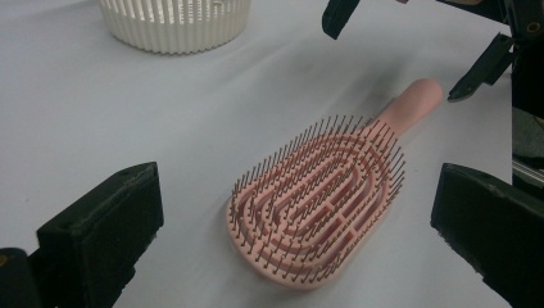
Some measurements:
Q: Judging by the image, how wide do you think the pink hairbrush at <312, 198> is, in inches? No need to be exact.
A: Approx. 3in.
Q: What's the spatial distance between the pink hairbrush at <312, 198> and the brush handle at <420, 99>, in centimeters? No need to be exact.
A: Approx. 14cm.
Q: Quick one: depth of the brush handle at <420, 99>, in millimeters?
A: Approx. 232mm.
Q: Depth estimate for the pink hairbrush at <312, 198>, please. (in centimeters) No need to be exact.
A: Approx. 17cm.
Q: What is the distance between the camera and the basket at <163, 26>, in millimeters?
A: Approx. 231mm.
